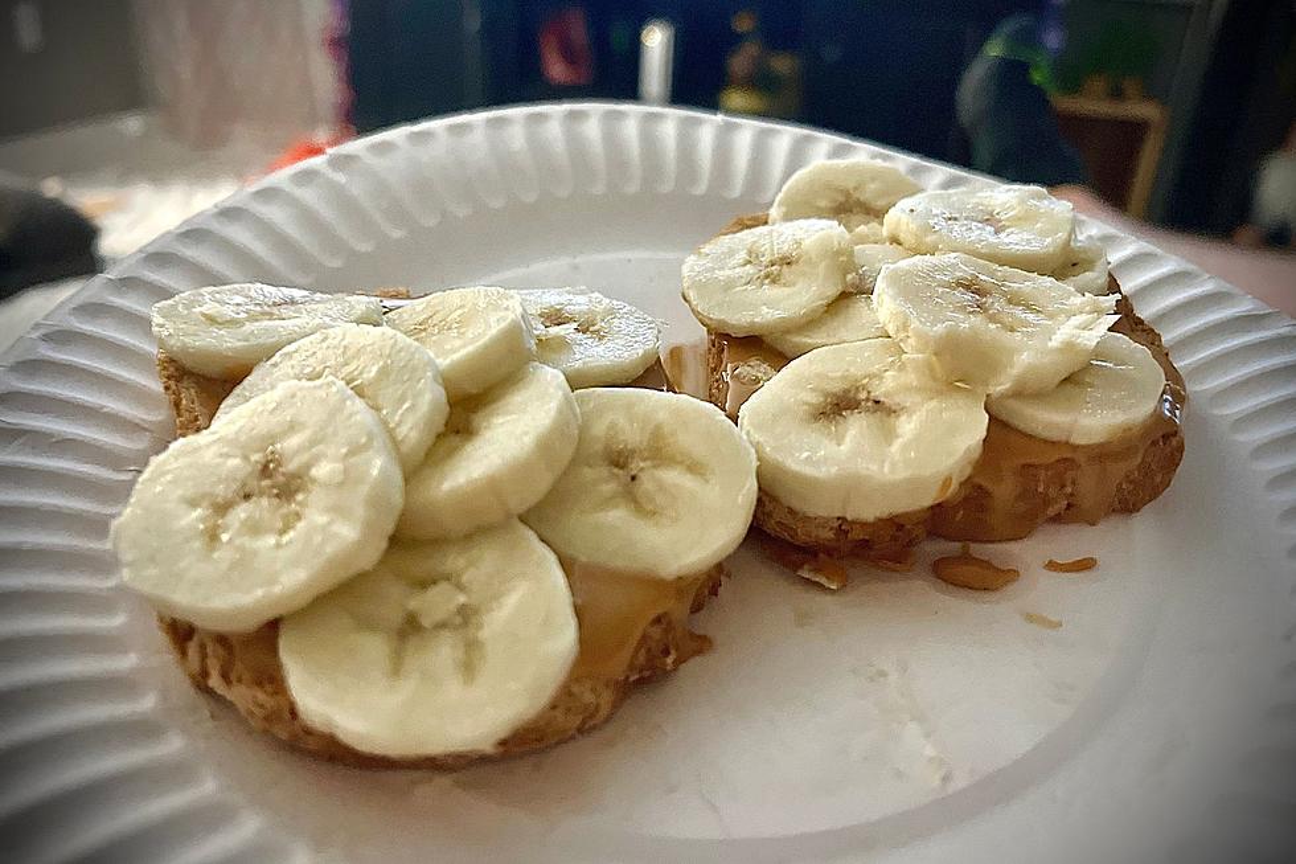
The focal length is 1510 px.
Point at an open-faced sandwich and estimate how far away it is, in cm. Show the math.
Position in the image: (425, 518)
Edges: (128, 502), (742, 533)
Size in the image = √((742 - 128)² + (533 - 502)²) = 615 px
Real size ≈ 7.8 cm
Depth = focal length · real size / size in the image = 1510 · 7.8 / 615 = 19.2 cm
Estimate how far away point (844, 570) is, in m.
0.224
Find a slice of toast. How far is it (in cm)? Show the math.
Position in the image: (273, 696)
Edges: (162, 617), (705, 648)
Size in the image = √((705 - 162)² + (648 - 617)²) = 544 px
Real size ≈ 7.0 cm
Depth = focal length · real size / size in the image = 1510 · 7.0 / 544 = 19.4 cm
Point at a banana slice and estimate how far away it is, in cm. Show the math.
Position in the image: (435, 645)
Edges: (292, 695), (570, 600)
Size in the image = √((570 - 292)² + (695 - 600)²) = 294 px
Real size ≈ 3.5 cm
Depth = focal length · real size / size in the image = 1510 · 3.5 / 294 = 18.0 cm
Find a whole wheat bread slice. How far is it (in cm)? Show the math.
Position in the image: (972, 499)
Edges: (762, 491), (1182, 455)
Size in the image = √((1182 - 762)² + (491 - 455)²) = 422 px
Real size ≈ 6.4 cm
Depth = focal length · real size / size in the image = 1510 · 6.4 / 422 = 22.9 cm
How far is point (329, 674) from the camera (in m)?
0.179
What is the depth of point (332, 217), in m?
0.291
